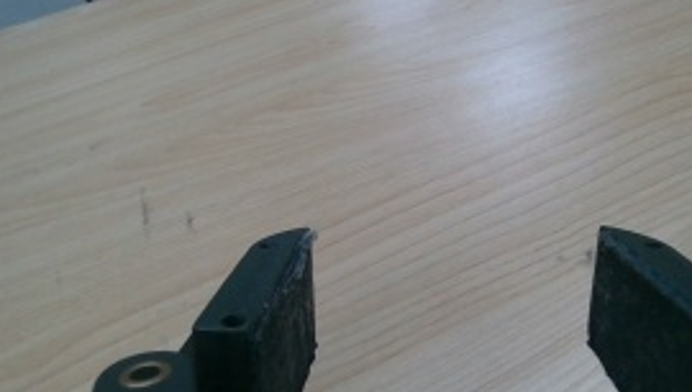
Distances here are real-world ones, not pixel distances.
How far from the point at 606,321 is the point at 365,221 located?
169mm

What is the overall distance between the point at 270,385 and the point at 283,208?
0.652 ft

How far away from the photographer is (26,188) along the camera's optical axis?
32.2 centimetres

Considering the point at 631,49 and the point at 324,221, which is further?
the point at 631,49

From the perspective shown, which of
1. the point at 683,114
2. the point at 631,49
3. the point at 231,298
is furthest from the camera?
the point at 631,49

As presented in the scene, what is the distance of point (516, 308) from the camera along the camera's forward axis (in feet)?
0.69

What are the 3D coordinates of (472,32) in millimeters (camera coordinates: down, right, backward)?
(-104, 81, -356)

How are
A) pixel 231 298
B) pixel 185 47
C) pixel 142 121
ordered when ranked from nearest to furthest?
1. pixel 231 298
2. pixel 142 121
3. pixel 185 47

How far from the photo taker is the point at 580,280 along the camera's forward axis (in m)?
0.21

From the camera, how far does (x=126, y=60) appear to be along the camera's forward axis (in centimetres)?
40.6

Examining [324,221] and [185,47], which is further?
[185,47]

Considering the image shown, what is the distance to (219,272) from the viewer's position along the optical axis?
0.823ft

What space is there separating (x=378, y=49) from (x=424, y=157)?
110mm

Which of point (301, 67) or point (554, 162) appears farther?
point (301, 67)

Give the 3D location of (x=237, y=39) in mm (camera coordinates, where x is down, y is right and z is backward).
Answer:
(-107, -74, -400)

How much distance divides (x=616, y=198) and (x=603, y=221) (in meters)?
0.02

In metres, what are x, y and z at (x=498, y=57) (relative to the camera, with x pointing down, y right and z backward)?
(-0.082, 0.091, -0.331)

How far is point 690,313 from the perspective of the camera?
6.9cm

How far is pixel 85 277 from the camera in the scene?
0.26 meters

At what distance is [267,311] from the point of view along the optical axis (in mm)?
77

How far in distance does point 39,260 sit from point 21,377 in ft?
0.22

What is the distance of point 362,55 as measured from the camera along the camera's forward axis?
35.8 cm

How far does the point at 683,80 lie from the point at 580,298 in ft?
0.51
